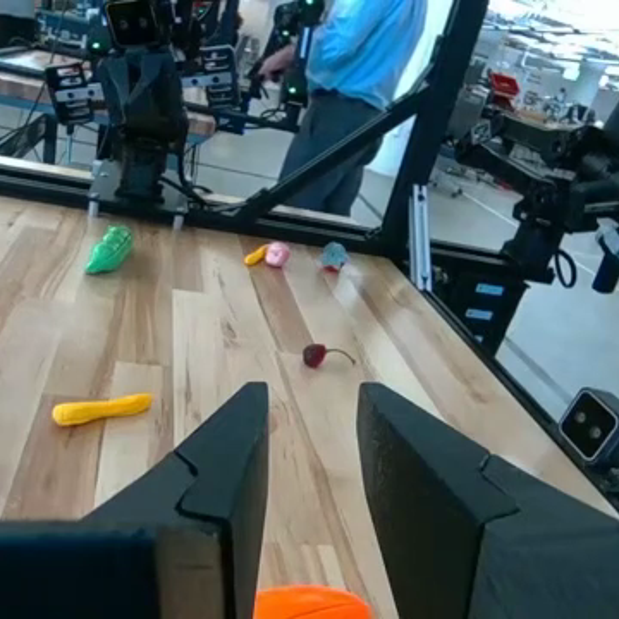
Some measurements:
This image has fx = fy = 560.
tcp to the small cherry @ (315,351) along the approach axis, how far
Measure in cm. Answer in JSON.
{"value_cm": 35.2}
